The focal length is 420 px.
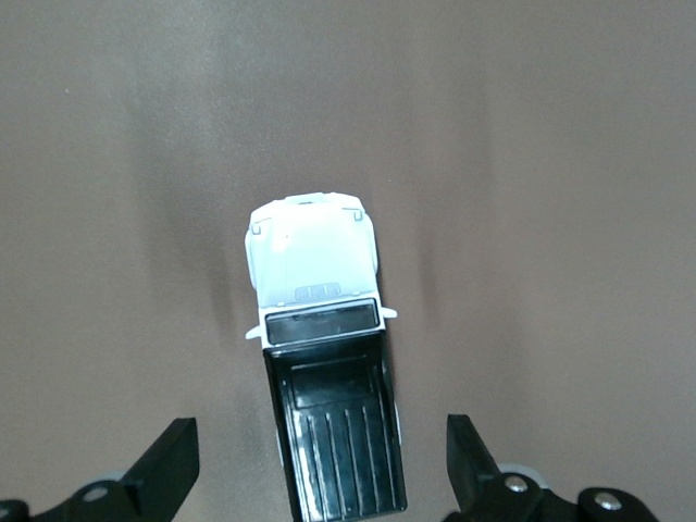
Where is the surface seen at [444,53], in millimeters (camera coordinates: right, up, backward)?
(41, 94, -185)

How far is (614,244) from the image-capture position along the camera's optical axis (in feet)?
0.67

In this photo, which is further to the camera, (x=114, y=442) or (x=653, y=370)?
(x=653, y=370)

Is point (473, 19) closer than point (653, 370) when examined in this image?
Yes

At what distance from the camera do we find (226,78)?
17.7cm

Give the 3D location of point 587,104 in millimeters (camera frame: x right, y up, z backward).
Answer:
(111, 75, -195)

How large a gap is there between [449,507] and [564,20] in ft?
0.79

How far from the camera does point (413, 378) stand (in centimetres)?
20.2

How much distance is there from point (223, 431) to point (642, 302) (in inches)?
8.45

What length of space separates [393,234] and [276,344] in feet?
0.25

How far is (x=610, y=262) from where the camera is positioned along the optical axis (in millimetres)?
206

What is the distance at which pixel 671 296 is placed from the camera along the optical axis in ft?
0.69

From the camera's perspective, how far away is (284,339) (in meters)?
0.15

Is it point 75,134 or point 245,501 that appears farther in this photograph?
point 245,501

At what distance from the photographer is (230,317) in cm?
18.9

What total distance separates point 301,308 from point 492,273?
0.10 meters

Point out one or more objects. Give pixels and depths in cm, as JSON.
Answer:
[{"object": "roof", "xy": [322, 324], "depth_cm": 15.3}]

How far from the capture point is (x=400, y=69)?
184 mm
